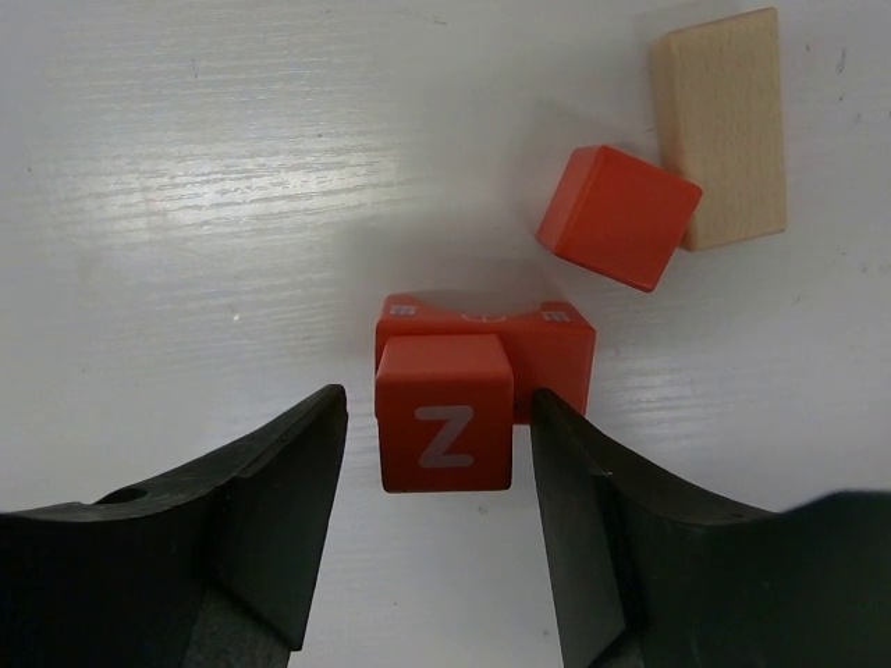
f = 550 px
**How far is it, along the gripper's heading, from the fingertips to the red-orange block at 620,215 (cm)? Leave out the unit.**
3.0

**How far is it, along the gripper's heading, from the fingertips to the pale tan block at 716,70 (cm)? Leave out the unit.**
6.2

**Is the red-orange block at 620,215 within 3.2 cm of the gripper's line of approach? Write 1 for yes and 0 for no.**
0

